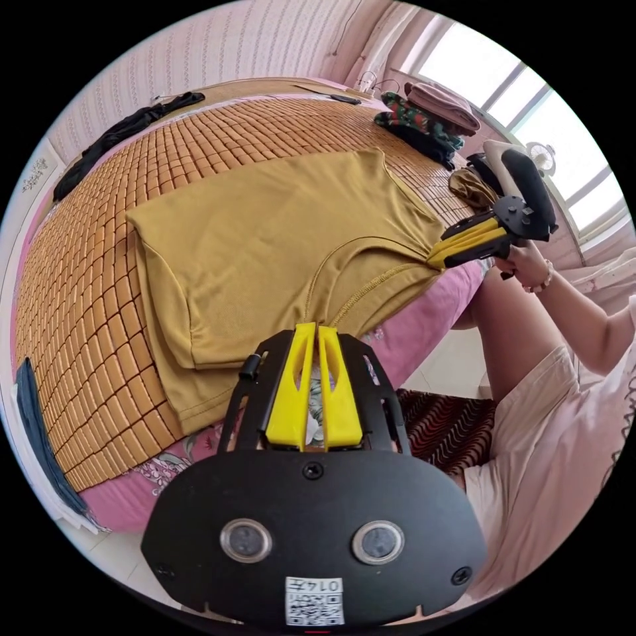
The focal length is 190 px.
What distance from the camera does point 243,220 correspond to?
0.205 meters

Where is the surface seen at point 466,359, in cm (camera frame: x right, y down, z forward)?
(93.2, 22.3, 96.2)

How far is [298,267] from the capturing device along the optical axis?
20.8 centimetres

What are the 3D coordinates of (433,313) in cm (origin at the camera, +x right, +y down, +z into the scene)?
(17.0, -1.6, 25.0)

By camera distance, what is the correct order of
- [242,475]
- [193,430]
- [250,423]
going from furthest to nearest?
[193,430], [250,423], [242,475]

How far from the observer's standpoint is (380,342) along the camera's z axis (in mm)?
216

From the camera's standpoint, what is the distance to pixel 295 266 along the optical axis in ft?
0.679

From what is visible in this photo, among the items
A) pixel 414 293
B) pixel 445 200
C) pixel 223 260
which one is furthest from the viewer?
pixel 445 200

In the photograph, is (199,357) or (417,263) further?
(417,263)

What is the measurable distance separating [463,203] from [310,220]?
521 millimetres

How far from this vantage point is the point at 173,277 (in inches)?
6.47

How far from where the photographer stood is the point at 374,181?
286 millimetres

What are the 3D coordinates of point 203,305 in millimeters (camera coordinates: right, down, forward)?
(-124, -20, 172)

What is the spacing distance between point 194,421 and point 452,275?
1.402 ft

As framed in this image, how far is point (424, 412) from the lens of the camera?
0.452 meters

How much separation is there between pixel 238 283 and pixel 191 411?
5.64 inches

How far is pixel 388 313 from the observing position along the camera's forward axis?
0.225 m

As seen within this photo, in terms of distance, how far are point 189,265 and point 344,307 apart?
18.7 centimetres

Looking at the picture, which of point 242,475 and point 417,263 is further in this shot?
point 417,263

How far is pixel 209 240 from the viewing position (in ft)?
0.615

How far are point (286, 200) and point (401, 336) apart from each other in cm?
24.5

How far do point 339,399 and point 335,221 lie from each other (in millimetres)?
239
